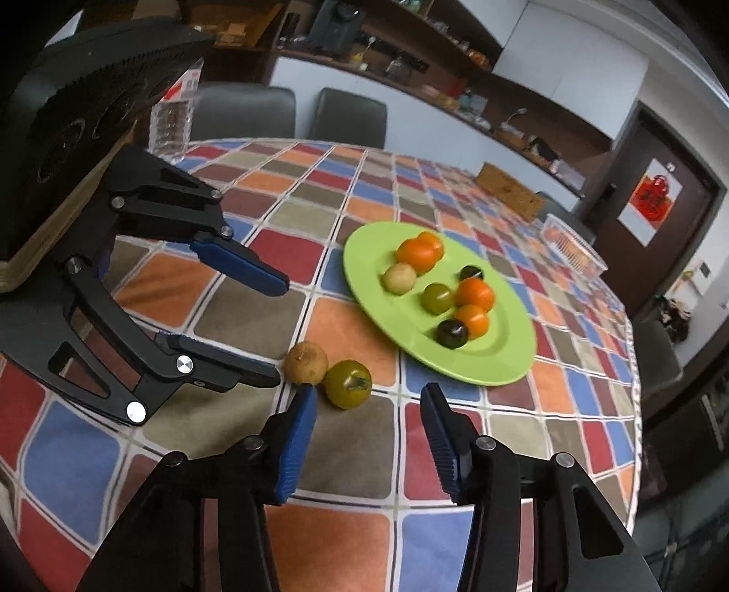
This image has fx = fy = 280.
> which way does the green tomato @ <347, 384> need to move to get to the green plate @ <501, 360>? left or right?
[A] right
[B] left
[A] right
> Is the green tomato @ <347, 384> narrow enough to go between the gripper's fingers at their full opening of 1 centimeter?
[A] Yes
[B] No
[B] No
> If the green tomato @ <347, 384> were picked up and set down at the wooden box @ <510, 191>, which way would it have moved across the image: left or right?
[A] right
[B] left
[A] right
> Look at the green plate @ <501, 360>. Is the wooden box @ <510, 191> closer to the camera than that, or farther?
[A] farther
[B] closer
[A] farther
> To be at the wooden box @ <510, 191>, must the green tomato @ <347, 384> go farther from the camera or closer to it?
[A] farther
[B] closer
[A] farther
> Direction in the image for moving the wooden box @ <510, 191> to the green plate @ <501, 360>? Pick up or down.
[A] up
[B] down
[B] down
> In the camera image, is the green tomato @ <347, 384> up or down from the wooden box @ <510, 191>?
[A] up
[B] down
[B] down
